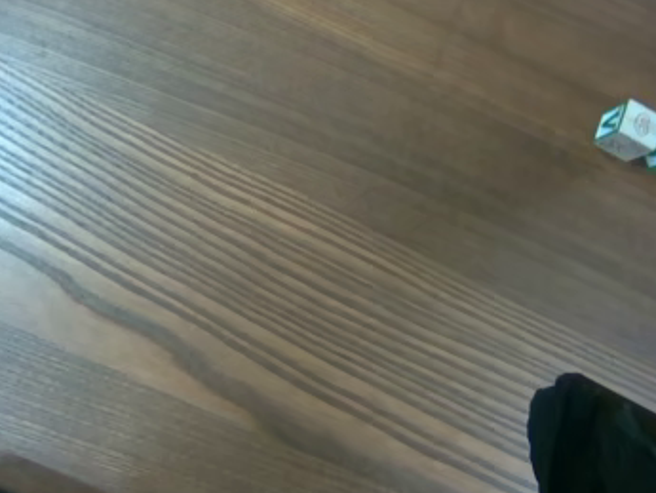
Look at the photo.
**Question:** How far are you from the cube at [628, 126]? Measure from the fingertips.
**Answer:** Approx. 0.442 m.

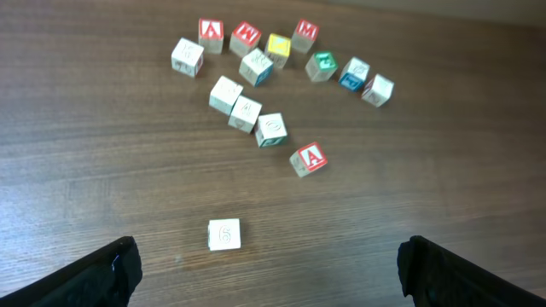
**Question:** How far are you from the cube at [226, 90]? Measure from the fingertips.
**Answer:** Approx. 0.266 m.

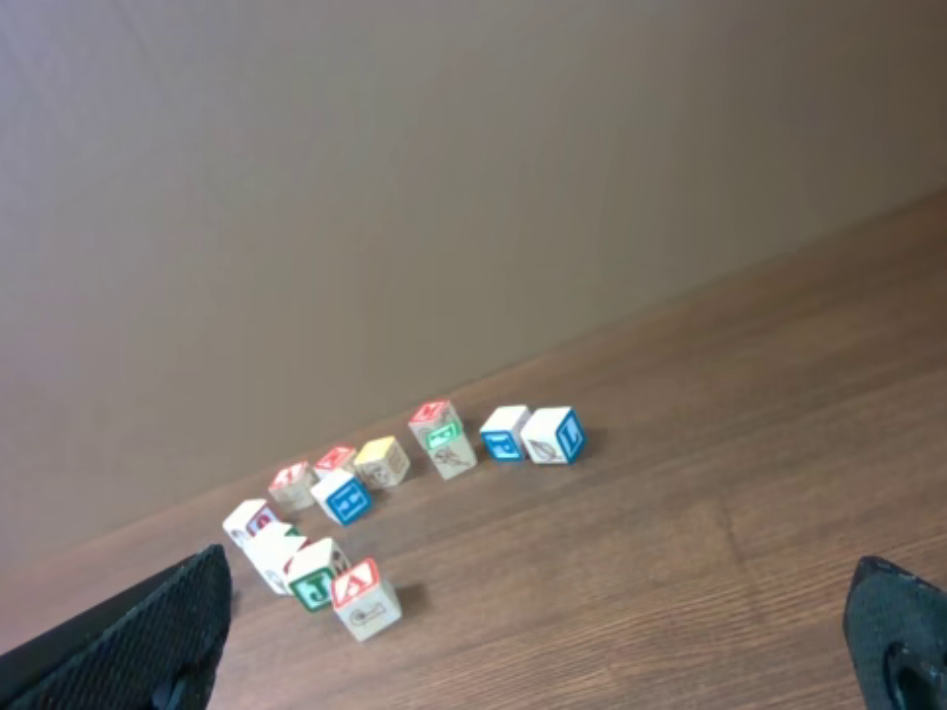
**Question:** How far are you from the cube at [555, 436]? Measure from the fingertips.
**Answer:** Approx. 0.348 m.

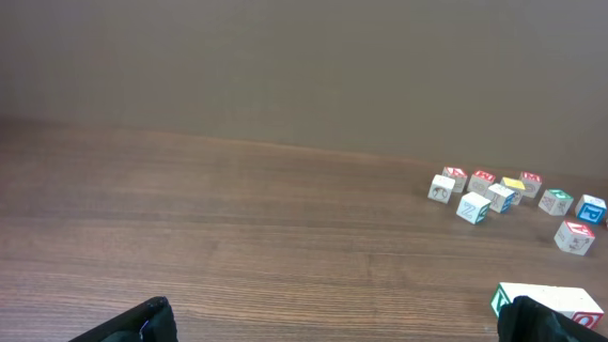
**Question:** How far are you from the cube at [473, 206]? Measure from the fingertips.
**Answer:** Approx. 0.414 m.

